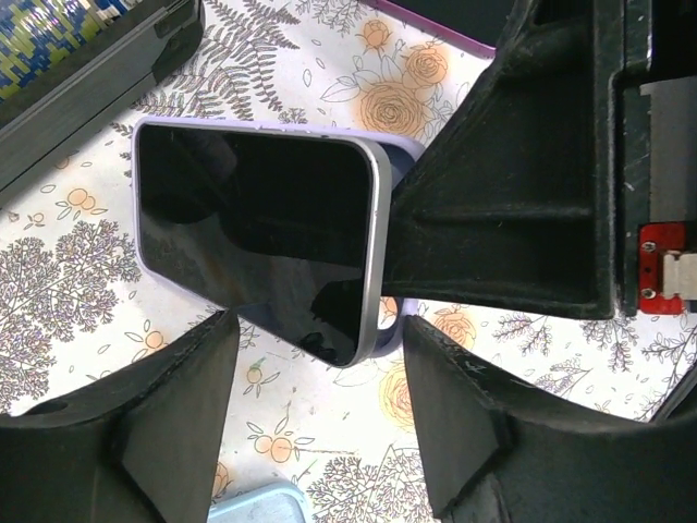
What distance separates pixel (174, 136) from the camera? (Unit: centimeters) About 17.2 centimeters.
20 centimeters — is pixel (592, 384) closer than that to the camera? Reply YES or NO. NO.
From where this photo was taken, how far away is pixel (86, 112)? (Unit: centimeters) About 24.6 centimeters.
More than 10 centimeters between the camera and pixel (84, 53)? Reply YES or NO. YES.
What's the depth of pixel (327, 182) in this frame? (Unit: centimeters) About 13.2 centimeters.
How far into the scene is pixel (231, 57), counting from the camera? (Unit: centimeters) About 29.1 centimeters.
